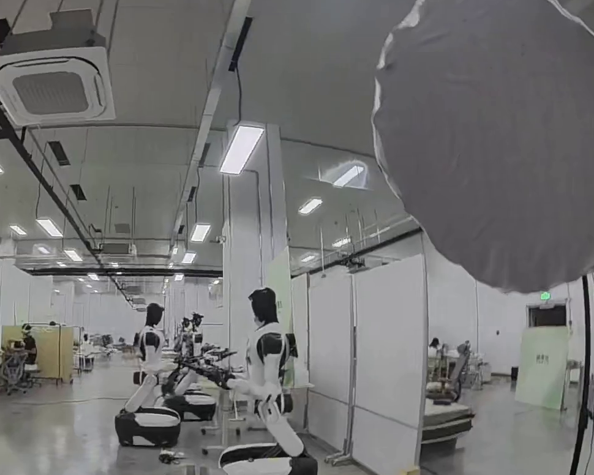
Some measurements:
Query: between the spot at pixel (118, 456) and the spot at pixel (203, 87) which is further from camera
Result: spot at pixel (203, 87)
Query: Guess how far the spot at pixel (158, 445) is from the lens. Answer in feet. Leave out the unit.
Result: 9.7
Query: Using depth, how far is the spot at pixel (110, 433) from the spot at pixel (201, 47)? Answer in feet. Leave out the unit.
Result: 17.8
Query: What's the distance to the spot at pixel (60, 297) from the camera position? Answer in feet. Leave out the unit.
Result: 21.9
